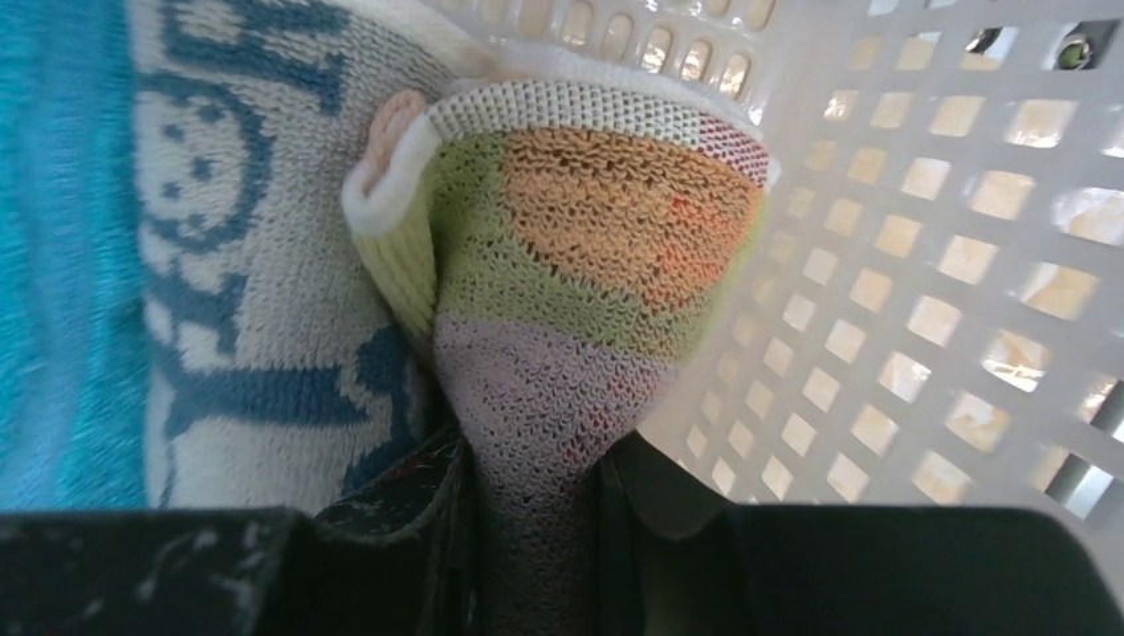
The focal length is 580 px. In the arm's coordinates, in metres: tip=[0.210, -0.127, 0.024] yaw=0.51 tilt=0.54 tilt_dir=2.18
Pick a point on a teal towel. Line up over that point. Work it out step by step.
Teal towel: pixel (58, 239)
Where the gripper would land: (547, 400)
Offset right in the image: about -0.103 m
Offset up in the image: about 0.045 m
Image right, in the arm's axes = (cos(yaw), sin(yaw)) = (cos(0.51), sin(0.51)) = (0.873, 0.488)
Image up, in the arm's axes = (-sin(yaw), cos(yaw)) = (-0.488, 0.873)
Move = offset right * image right + offset up * image up = -0.103 * (0.873, 0.488) + 0.045 * (-0.488, 0.873) = (-0.112, -0.011) m
New position = tip + move = (0.210, -0.127) + (-0.112, -0.011) = (0.098, -0.138) m
Distance to move = sqrt((-0.112)^2 + (-0.011)^2) = 0.113 m
Lined up before moving (within 0.02 m)? 0.113 >= 0.02, so no
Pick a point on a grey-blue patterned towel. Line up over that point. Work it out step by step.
Grey-blue patterned towel: pixel (253, 265)
Where the gripper would land: (547, 400)
Offset right in the image: about -0.051 m
Offset up in the image: about 0.044 m
Image right, in the arm's axes = (cos(yaw), sin(yaw)) = (cos(0.51), sin(0.51)) = (0.873, 0.488)
Image up, in the arm's axes = (-sin(yaw), cos(yaw)) = (-0.488, 0.873)
Move = offset right * image right + offset up * image up = -0.051 * (0.873, 0.488) + 0.044 * (-0.488, 0.873) = (-0.066, 0.014) m
New position = tip + move = (0.210, -0.127) + (-0.066, 0.014) = (0.144, -0.113) m
Distance to move = sqrt((-0.066)^2 + 0.014^2) = 0.067 m
Lined up before moving (within 0.02 m)? 0.067 >= 0.02, so no
